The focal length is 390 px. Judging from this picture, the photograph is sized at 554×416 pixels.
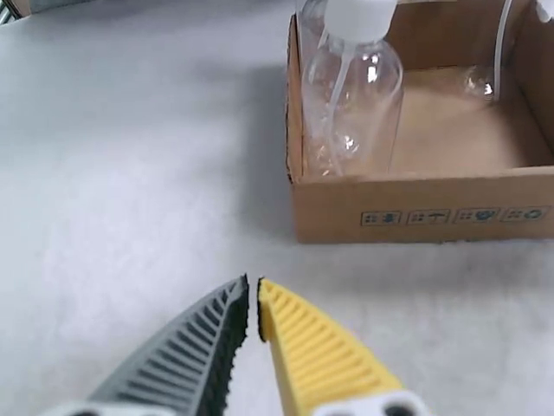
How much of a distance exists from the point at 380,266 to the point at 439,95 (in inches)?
5.98

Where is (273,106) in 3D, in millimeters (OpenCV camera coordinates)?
(-4, -80, 305)

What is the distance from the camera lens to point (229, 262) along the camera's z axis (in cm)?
23.2

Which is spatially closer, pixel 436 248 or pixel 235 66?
pixel 436 248

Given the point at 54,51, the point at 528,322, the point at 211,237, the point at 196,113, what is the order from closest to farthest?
the point at 528,322 < the point at 211,237 < the point at 196,113 < the point at 54,51

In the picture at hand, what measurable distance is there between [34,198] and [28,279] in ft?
0.217

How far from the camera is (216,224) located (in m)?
0.247

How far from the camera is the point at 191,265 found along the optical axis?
0.232 meters

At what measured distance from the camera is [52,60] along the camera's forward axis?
380mm

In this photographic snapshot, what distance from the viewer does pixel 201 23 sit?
1.271 ft

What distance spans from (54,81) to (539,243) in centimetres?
40.1

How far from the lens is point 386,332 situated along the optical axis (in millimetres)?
201

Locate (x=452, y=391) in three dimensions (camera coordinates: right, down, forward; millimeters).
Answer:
(82, 86, 184)

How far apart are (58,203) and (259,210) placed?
0.142m

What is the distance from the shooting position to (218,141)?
0.289 m

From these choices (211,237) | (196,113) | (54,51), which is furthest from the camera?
(54,51)

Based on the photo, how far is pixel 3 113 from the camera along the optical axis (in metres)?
0.338

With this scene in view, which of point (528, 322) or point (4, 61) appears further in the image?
point (4, 61)

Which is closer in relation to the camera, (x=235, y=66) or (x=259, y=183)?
(x=259, y=183)

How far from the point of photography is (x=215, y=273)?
0.747 feet

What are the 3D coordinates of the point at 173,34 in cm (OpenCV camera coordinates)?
(-10.2, -16.9, 38.1)

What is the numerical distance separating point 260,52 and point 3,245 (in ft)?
0.816

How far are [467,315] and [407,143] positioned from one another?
0.121 m
